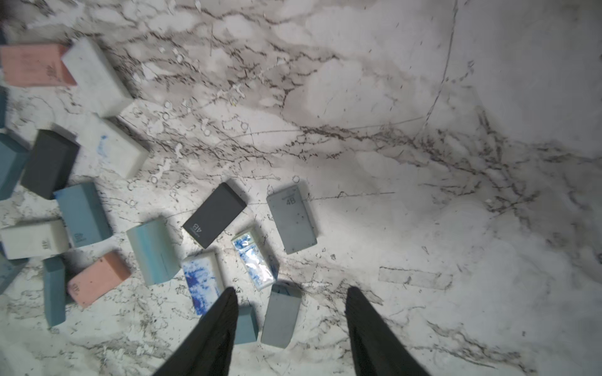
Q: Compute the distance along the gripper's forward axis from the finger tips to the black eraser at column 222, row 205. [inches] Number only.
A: 2.8
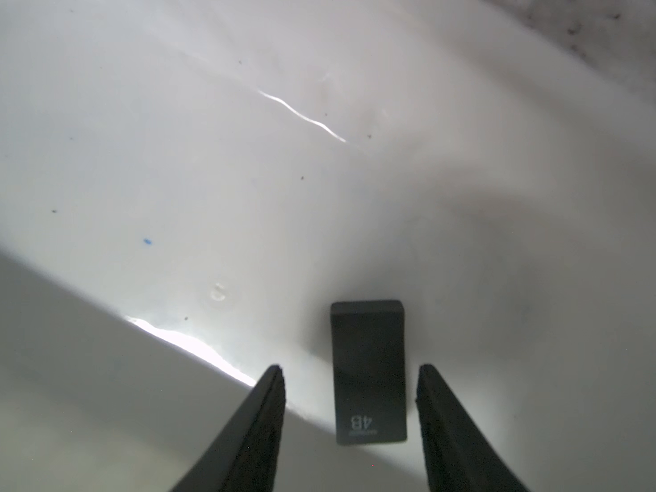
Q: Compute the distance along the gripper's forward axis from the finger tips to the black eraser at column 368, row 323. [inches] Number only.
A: 0.4
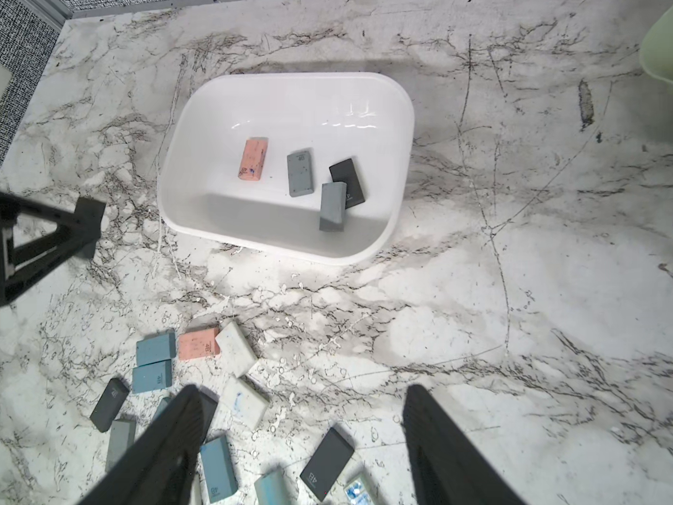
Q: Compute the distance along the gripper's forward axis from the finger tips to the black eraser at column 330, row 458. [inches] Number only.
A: 3.9
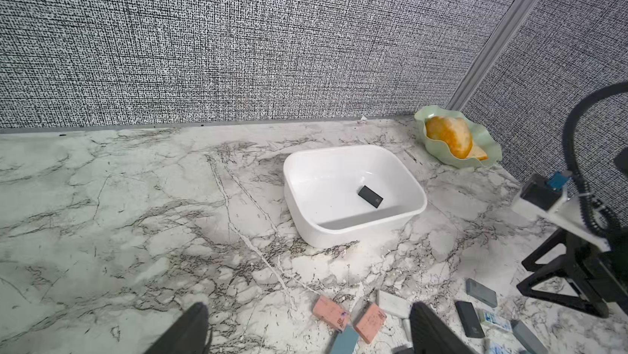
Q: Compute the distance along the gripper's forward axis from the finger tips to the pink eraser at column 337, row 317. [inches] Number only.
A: 5.8
